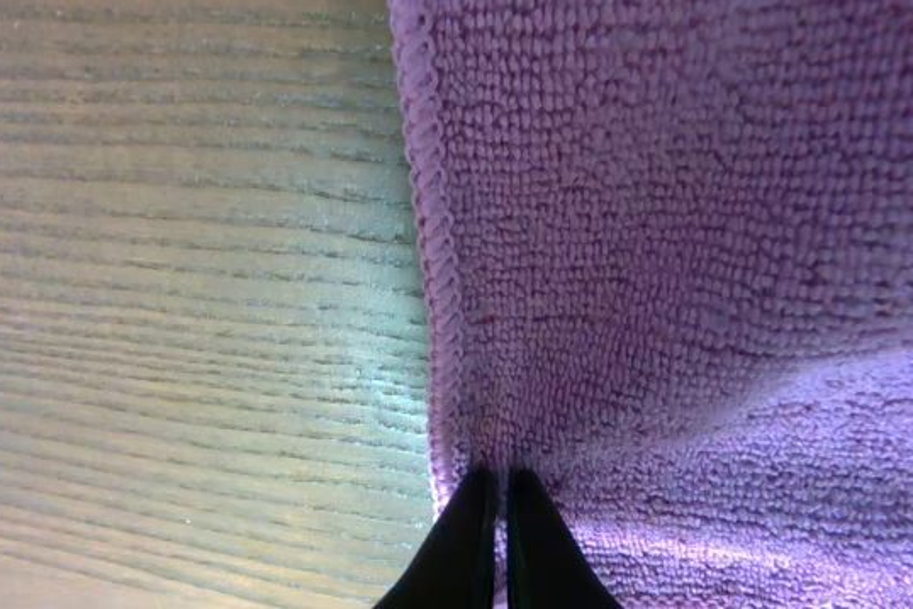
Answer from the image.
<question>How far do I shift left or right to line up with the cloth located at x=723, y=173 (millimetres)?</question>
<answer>28 mm right</answer>
